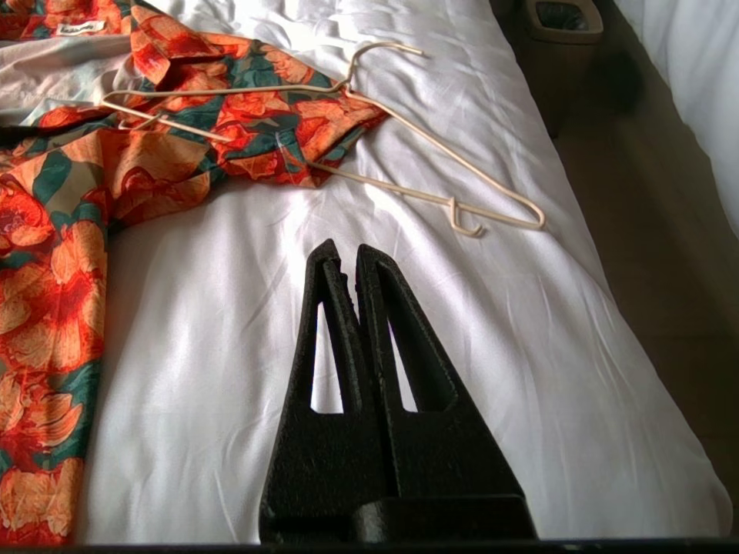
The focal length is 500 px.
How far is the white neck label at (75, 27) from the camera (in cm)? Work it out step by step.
Physical size ≈ 5.7 cm
Edge pixels: (56, 30), (104, 25)
Apparent size = sqrt((104 - 56)^2 + (30 - 25)^2) = 48 px
Distance = focal length * physical size / apparent size = 500 * 5.7 / 48 = 59.4 cm
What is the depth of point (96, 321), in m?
0.30
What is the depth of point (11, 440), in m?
0.27
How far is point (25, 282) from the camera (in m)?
0.33
